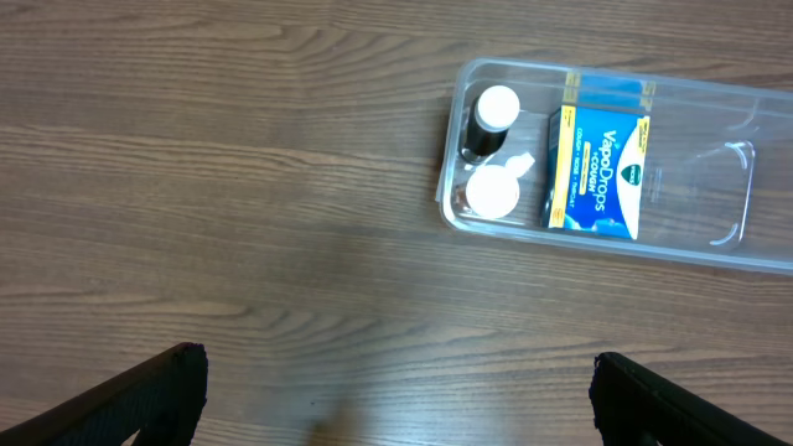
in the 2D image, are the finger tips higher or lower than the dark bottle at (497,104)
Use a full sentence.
In the 2D image, the finger tips appear lower than the dark bottle at (497,104).
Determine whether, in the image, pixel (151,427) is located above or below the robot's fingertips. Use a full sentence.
In the image, pixel (151,427) is below the robot's fingertips.
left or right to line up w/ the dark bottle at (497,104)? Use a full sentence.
To center on the dark bottle at (497,104), the arm must translate right.
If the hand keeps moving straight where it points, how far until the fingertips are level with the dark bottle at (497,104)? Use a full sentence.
Looking down the gripper's axis, the fingertips are behind the dark bottle at (497,104) by 222 mm.
